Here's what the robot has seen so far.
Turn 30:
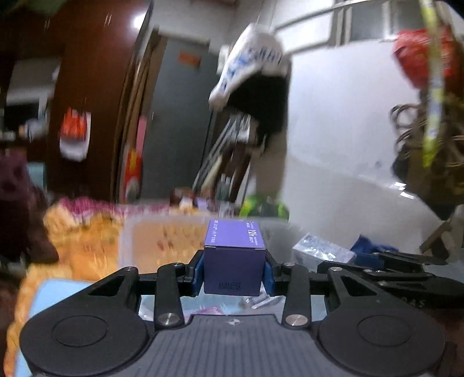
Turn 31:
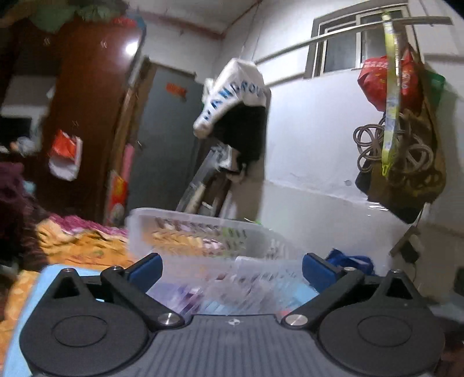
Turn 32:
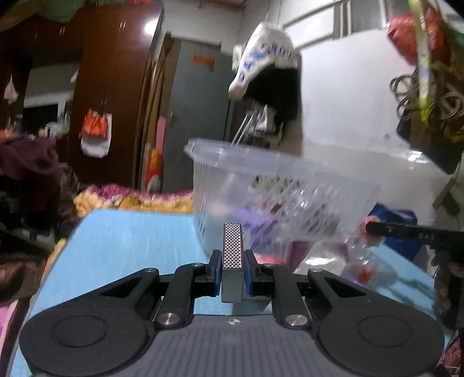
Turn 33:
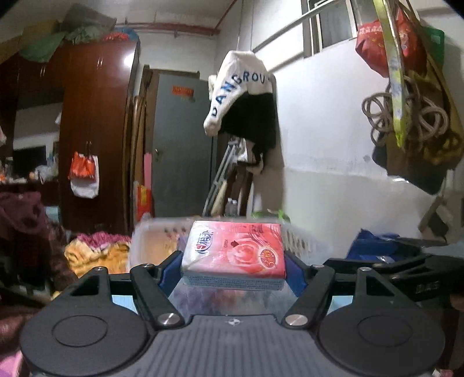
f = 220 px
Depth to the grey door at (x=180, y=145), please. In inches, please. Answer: ~99.1 inches
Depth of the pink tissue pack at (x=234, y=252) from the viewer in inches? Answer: ~5.5 inches
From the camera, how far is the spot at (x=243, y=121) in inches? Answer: ~48.2 inches
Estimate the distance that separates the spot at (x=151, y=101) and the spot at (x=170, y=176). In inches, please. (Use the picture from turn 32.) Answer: ~38.3 inches
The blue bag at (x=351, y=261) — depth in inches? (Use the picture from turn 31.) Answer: ~29.2 inches
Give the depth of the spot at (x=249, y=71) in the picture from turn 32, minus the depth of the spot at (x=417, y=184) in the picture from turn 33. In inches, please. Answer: 23.8 inches
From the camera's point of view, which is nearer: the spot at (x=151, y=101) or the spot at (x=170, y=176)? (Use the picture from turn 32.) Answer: the spot at (x=151, y=101)
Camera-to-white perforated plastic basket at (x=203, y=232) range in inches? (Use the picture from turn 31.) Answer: ~16.0 inches
